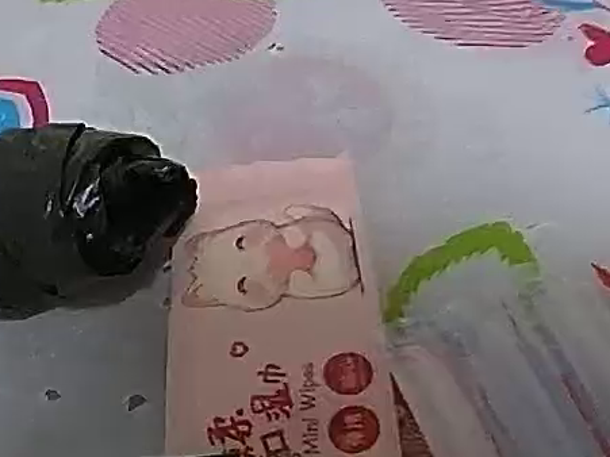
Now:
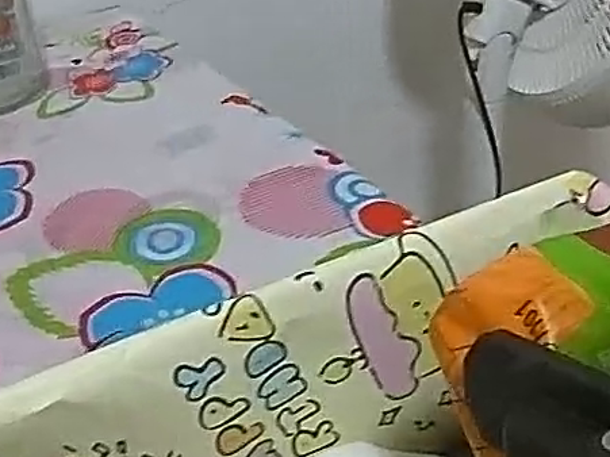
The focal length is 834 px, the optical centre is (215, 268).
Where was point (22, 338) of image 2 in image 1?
out of view
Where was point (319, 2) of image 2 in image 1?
out of view
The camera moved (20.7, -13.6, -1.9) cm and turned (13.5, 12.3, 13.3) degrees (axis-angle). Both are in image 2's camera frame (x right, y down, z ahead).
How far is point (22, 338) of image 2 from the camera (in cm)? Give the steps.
Same point in image 1: out of view, so can't triangulate
Estimated depth ≈ 33.9 cm
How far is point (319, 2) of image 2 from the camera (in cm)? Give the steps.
Same point in image 1: out of view, so can't triangulate
Estimated depth ≈ 75.7 cm
